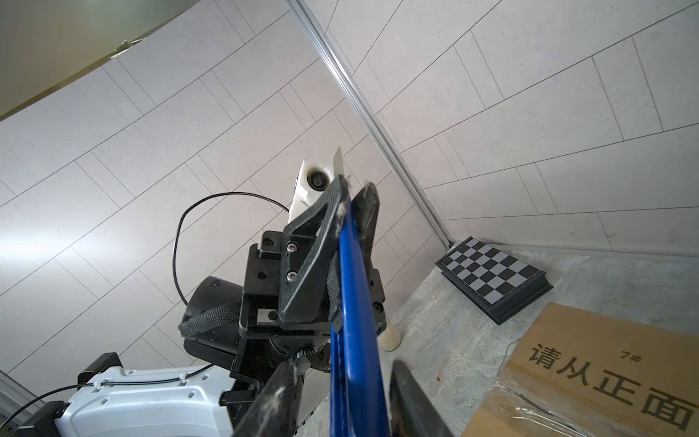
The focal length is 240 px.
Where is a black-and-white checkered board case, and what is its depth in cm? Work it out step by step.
Position in the image: (498, 281)
Edges: (471, 300), (511, 256)
Span in pixels = sqrt((511 - 471)**2 + (300 - 256)**2) = 59 px
Actual span ~ 13.3 cm
Distance = focal length * actual span / span in pixels = 240 * 13.3 / 59 = 54.1 cm
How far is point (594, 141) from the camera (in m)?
0.40
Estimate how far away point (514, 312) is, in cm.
48.9
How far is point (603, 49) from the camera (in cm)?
32.8
